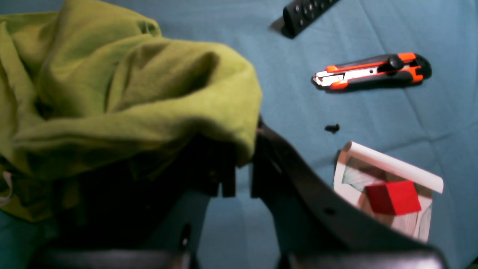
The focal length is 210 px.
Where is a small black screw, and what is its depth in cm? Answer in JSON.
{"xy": [332, 129], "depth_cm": 24.6}
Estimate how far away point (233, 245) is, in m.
0.197
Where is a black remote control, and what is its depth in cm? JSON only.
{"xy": [304, 12], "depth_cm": 26.7}
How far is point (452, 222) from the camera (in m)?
0.230
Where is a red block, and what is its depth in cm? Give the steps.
Location: (392, 196)
Edge pixels: (390, 181), (395, 215)
Span in the image = sqrt((395 - 390)^2 + (215 - 181)^2) = 34 px
Physical span ≈ 3.2 cm
Depth = focal length * physical span / span in the image = 210 * 3.2 / 34 = 19.8 cm
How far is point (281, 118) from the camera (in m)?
0.243
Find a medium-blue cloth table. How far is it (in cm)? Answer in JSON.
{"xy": [299, 112], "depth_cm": 24.8}
